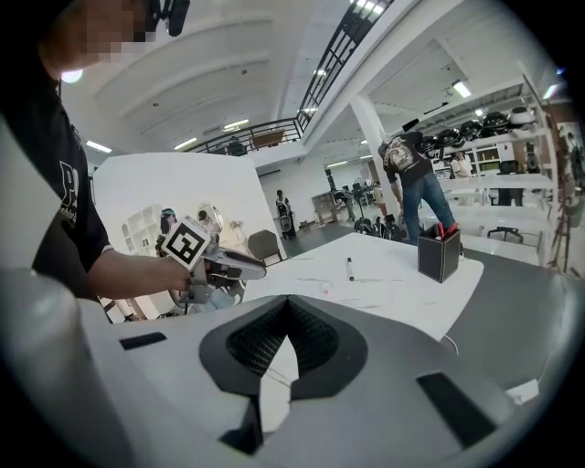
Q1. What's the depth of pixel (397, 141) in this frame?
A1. 1.11m from the camera.

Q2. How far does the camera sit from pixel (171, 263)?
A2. It's roughly 0.20m from the lens.

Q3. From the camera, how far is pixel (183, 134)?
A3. That's 4.85m.

